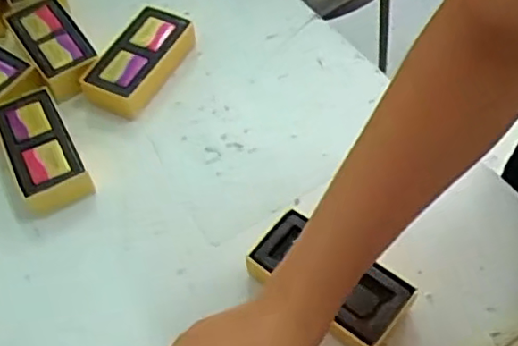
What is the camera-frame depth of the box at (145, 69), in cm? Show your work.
Edge pixels: (181, 16), (100, 108)
Physical span parallel to the image plane ≈ 11.8 cm
Span in the image = √((181 - 100)² + (108 - 16)²) = 123 px
Focal length ≈ 620 px
Distance = focal length × physical span / span in the image = 620 × 11.8 / 123 = 59.5 cm
